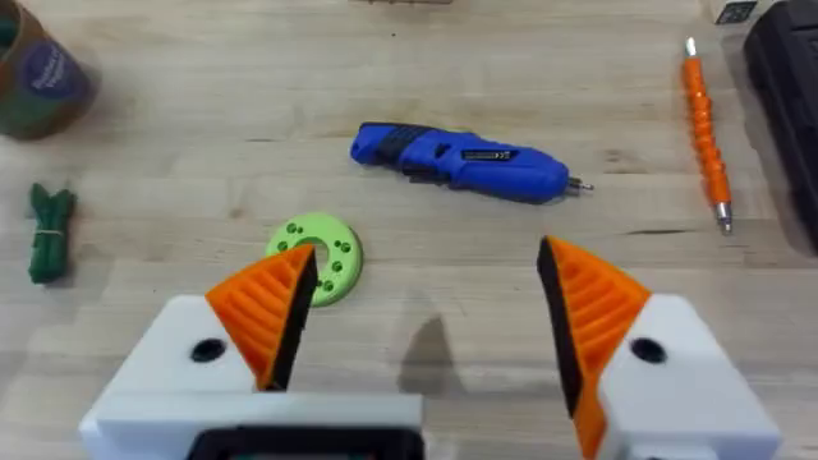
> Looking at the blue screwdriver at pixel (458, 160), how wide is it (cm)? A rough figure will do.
5
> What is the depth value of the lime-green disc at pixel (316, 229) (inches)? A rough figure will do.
17
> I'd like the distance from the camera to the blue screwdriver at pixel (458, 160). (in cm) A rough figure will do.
42
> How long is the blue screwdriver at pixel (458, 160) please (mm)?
231
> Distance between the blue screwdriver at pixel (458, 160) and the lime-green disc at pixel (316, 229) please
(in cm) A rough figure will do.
15
